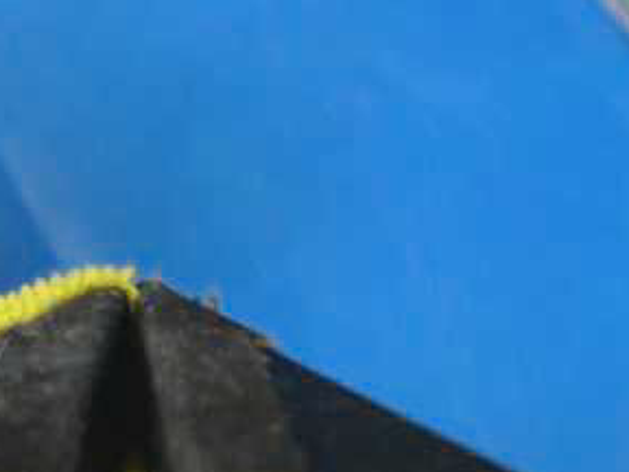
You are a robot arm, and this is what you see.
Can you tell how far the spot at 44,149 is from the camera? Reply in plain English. Seen from the camera, the spot at 44,149 lies at a depth of 34.7cm.
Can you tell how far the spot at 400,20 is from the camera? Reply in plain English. Seen from the camera, the spot at 400,20 lies at a depth of 37.6cm.
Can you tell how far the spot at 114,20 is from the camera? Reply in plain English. Seen from the camera, the spot at 114,20 lies at a depth of 36.3cm.
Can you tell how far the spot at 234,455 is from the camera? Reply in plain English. Seen from the camera, the spot at 234,455 lies at a depth of 9.6cm.
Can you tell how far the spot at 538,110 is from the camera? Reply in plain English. Seen from the camera, the spot at 538,110 lies at a depth of 37.3cm.
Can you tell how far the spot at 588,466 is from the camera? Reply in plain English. Seen from the camera, the spot at 588,466 lies at a depth of 34.2cm.
